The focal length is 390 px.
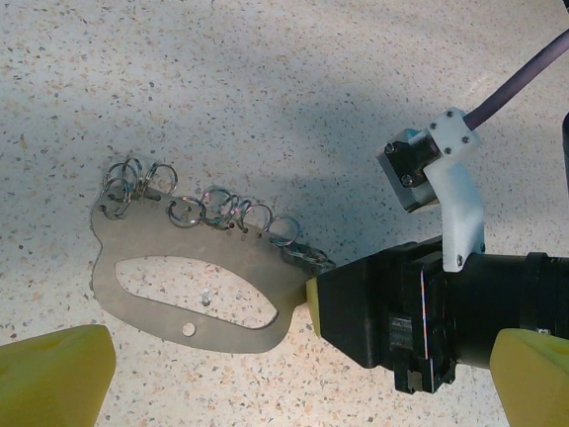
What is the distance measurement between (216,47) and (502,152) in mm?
321

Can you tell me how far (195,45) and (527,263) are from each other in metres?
0.266

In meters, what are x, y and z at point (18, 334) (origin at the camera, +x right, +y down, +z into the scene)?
(-0.135, 0.061, 0.198)

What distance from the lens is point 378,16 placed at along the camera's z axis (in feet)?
1.320

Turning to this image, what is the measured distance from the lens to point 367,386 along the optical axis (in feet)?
0.867

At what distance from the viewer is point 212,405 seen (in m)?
0.223

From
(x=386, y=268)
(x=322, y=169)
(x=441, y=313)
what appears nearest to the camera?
(x=441, y=313)

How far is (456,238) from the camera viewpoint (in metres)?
0.180

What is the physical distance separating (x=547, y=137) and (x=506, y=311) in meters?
0.402

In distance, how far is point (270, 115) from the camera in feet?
0.997

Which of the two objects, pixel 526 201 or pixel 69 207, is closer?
pixel 69 207

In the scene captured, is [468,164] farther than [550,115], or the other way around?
[550,115]

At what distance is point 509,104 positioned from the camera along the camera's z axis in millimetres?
452

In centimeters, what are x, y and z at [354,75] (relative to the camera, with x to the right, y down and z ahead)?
(6.6, -13.0, 35.7)

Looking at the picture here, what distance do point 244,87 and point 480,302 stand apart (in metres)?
0.226

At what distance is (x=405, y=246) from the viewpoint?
20.9 centimetres

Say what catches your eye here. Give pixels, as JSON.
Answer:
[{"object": "keyring", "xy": [172, 215]}]

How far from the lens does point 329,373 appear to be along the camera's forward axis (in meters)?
0.256
